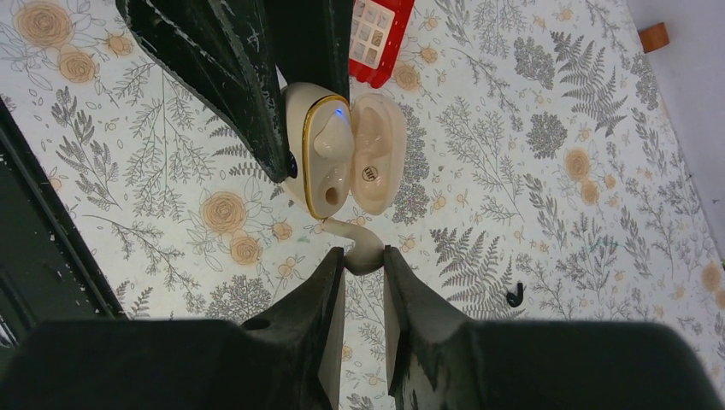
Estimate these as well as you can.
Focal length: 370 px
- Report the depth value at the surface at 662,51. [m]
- About 0.508 m
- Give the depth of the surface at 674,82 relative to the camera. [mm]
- About 513 mm
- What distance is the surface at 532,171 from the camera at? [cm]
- About 45.1 cm
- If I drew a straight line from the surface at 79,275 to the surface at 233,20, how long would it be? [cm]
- About 31.5 cm
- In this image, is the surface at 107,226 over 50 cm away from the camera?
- No
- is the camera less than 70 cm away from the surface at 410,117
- Yes
